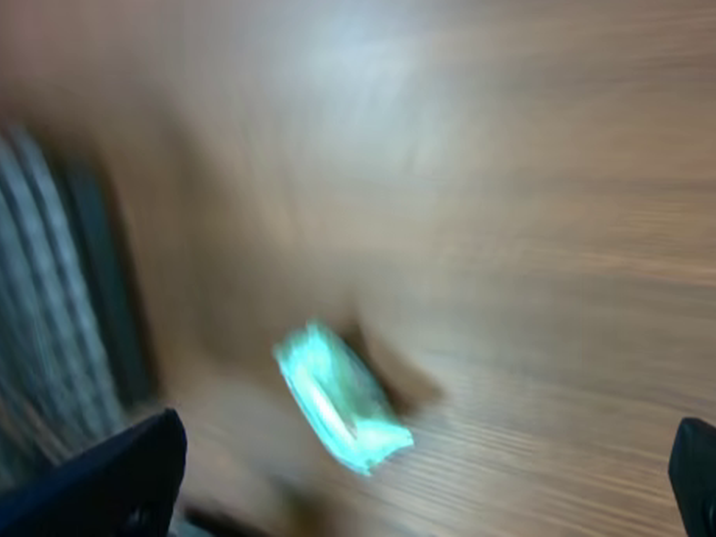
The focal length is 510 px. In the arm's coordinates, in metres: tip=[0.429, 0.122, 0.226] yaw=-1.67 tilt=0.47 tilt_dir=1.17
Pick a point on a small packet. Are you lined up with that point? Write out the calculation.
Small packet: at (333, 386)
Spot straight below the gripper: (607, 210)
Offset right in the image ≈ -0.183 m
Offset up in the image ≈ -0.149 m
Image right, in the arm's axes = (cos(yaw), sin(yaw)) = (cos(-1.67), sin(-1.67)) = (-0.099, -0.995)
Image up, in the arm's axes = (-sin(yaw), cos(yaw)) = (0.995, -0.099)
Move = offset right × image right + offset up × image up = -0.183 × (-0.099, -0.995) + (-0.149) × (0.995, -0.099) = (-0.130, 0.197) m
Target = tip + move = (0.429, 0.122) + (-0.130, 0.197) = (0.299, 0.319) m
Length of the move = √((-0.130)² + 0.197²) = 0.236 m
Lined up (within 0.02 m)? 0.236 ≥ 0.02, so no
